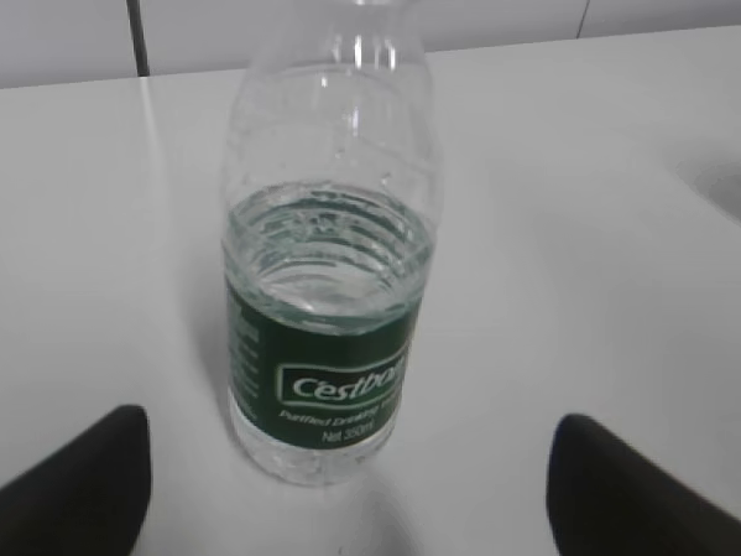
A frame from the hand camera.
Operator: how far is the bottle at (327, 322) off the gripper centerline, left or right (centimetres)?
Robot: left by 0.7cm
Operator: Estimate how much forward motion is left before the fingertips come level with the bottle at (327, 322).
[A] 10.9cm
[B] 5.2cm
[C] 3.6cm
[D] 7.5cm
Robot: [C] 3.6cm
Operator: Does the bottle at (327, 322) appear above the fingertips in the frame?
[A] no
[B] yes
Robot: [B] yes
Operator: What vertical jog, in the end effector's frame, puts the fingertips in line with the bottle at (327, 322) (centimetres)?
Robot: up by 0.8cm
